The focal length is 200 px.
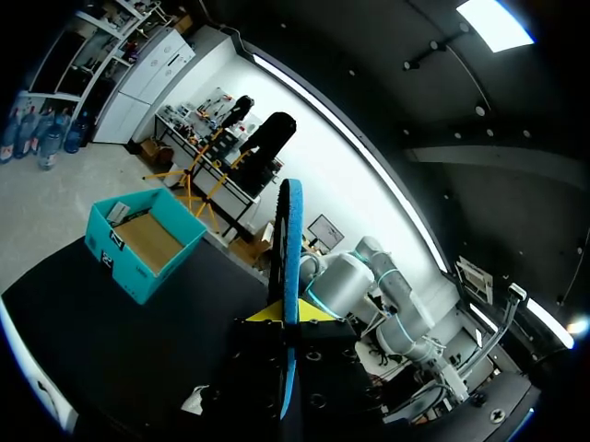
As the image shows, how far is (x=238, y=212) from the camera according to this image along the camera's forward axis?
10.946 feet

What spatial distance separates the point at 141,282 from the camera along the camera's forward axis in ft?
1.231

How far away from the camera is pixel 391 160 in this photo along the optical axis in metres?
2.825

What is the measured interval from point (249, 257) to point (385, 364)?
3524 millimetres

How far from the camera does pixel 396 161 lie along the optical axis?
2827 millimetres

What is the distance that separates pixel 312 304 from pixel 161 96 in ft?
11.558

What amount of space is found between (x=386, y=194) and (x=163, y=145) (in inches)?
164.96

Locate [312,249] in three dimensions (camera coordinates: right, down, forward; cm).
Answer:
(29.9, 37.6, 310.5)

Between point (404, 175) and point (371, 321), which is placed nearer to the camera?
point (404, 175)

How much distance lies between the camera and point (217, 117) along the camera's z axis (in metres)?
2.828

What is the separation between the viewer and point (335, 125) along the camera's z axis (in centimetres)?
296.6

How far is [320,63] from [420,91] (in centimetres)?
164.3

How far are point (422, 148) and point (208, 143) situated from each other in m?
3.007

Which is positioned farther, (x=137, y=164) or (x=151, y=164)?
(x=151, y=164)

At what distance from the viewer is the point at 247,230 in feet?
11.226

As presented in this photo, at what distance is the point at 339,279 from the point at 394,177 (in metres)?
3.118

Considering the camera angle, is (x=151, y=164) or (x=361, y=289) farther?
(x=151, y=164)

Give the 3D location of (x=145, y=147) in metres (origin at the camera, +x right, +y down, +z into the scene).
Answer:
(-2.442, -1.285, 2.330)

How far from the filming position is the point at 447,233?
3.169m

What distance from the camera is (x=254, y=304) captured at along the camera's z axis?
866 millimetres

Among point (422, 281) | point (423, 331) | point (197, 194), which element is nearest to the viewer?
point (423, 331)

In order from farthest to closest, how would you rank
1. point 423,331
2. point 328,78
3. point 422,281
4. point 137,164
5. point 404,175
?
point 422,281, point 404,175, point 328,78, point 137,164, point 423,331

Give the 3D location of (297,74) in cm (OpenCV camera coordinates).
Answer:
(6.1, -237.5, 237.4)
